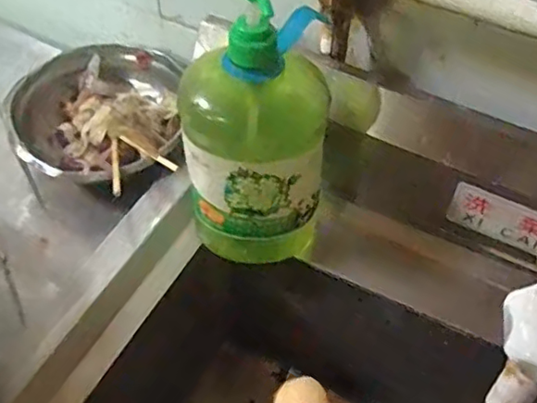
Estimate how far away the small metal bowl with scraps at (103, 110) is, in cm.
67.0
